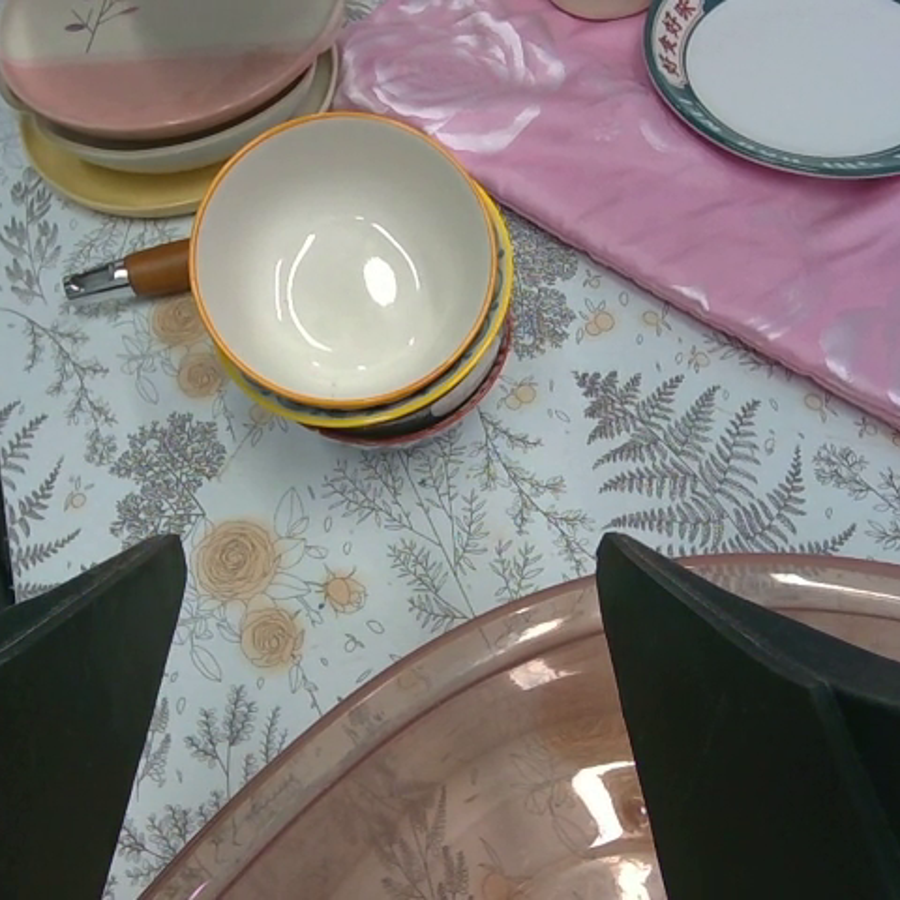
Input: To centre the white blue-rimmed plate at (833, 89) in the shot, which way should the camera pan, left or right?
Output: right
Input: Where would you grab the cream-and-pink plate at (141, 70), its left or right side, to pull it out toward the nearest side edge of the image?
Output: left
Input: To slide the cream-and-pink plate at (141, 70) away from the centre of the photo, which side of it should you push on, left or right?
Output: right
